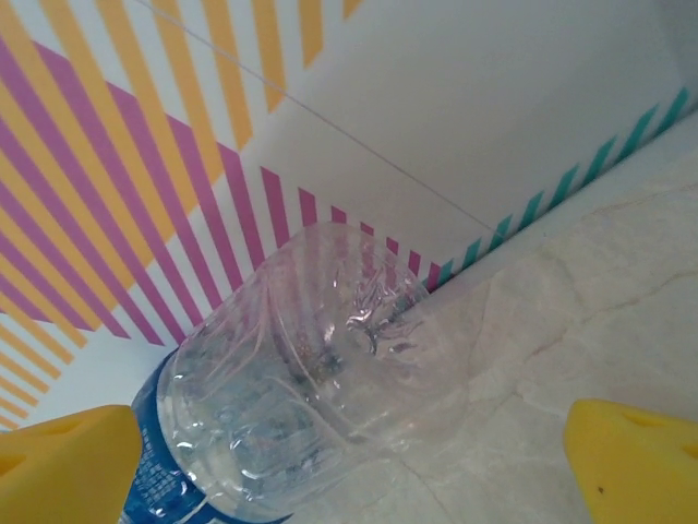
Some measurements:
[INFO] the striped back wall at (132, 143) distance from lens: 9.5 cm
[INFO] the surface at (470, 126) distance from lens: 11.0 cm
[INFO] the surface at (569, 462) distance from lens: 9.3 cm
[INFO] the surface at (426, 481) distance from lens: 12.7 cm
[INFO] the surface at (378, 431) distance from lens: 12.6 cm
